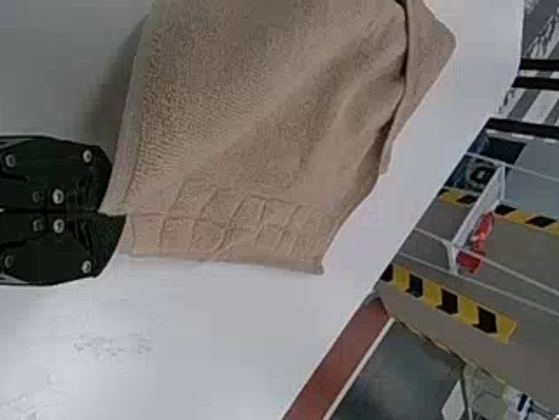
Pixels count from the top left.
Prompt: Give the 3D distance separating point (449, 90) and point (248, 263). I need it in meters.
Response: 0.41 metres.

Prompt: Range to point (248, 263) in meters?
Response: 0.35 metres.

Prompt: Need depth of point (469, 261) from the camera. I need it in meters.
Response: 1.97 metres.

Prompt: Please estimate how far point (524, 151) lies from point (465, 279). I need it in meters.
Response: 1.00 metres.

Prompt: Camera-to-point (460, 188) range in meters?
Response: 2.46 metres.

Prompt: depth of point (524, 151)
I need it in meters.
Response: 2.44 metres.

